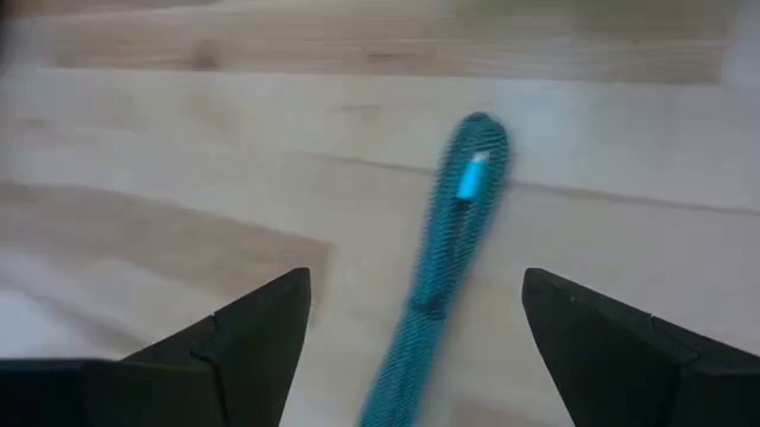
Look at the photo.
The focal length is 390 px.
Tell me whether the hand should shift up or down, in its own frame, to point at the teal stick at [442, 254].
down
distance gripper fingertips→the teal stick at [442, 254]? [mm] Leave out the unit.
65
